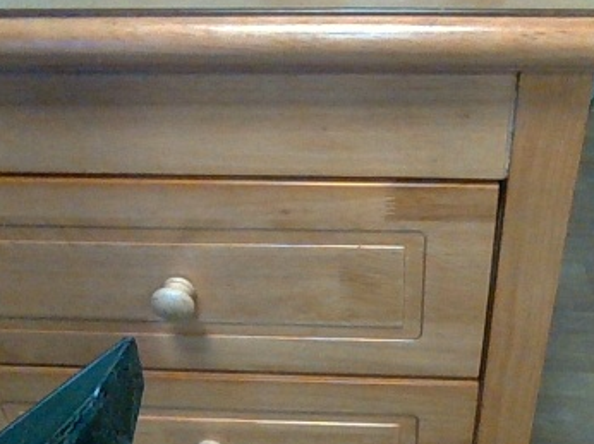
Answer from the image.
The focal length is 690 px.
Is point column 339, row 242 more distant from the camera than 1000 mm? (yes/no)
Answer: no
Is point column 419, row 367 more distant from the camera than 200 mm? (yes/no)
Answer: yes
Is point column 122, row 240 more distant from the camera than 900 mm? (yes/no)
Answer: no
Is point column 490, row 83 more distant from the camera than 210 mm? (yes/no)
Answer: yes
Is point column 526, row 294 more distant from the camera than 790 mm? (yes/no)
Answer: no
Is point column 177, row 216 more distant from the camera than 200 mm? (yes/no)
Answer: yes
